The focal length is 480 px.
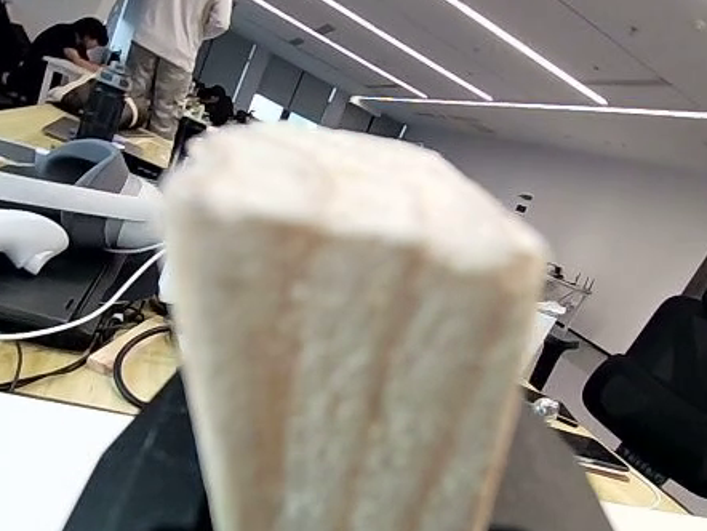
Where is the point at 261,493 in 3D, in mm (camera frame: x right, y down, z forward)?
(-10, 25, 51)

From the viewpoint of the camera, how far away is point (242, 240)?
0.04m

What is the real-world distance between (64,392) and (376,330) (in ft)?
1.27

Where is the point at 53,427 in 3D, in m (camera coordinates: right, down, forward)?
(-0.196, 0.106, 0.306)

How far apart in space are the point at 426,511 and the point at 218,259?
35 millimetres

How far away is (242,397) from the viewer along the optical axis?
0.05 m

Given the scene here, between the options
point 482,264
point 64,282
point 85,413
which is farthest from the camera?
point 64,282

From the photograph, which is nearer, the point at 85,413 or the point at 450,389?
the point at 450,389

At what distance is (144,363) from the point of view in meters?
0.43

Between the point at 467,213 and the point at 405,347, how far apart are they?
0.049 ft

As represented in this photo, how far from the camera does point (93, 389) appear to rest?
0.37m

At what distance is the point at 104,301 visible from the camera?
45.9 centimetres

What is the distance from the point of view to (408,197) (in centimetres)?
5.0

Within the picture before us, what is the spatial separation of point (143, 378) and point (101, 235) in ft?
0.67

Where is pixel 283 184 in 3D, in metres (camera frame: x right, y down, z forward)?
(-0.007, -0.008, 0.048)

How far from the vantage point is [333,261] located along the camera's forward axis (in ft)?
0.15

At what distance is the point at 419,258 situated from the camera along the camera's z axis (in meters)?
0.04

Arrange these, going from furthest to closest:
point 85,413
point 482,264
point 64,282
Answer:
1. point 64,282
2. point 85,413
3. point 482,264

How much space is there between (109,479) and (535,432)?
2.13 inches

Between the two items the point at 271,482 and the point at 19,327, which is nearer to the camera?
the point at 271,482

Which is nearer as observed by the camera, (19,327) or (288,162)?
(288,162)

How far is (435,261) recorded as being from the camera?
4.5 centimetres

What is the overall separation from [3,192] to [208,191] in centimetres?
51.2
